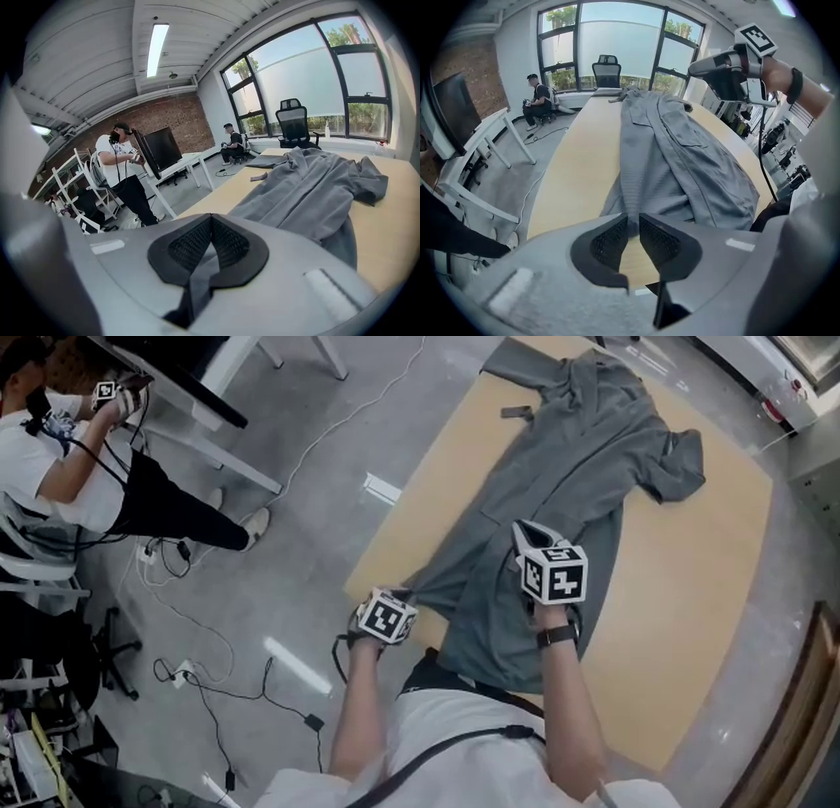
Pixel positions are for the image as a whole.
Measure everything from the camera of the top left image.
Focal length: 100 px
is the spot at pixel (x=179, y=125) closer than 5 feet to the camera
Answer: no
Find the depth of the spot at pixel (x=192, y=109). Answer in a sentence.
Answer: It's roughly 9.9 feet from the lens.
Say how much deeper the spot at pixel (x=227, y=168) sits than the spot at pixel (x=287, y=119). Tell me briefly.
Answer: Around 3.6 feet, I think.
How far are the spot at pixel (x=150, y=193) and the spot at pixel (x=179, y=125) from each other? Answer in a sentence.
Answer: It's about 7.1 feet.
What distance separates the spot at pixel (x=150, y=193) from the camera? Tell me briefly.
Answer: Approximately 7.3 feet.
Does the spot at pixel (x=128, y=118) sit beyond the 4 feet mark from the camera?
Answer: yes
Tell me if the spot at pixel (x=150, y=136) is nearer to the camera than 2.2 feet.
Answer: no
